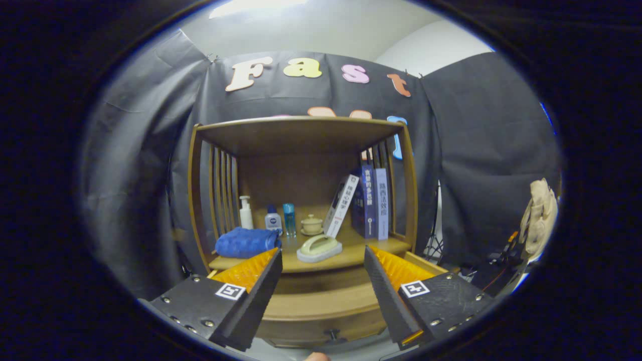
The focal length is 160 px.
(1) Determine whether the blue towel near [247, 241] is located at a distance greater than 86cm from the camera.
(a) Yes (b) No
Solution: b
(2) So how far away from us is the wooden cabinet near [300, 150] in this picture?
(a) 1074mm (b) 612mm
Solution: b
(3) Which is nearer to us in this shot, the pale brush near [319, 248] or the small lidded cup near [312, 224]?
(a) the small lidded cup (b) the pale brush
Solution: b
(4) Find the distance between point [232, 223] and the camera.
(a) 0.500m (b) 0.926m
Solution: a
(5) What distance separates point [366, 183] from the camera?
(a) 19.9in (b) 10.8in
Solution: a
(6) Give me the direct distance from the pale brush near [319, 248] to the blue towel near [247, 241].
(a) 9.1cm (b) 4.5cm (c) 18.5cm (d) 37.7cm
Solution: c
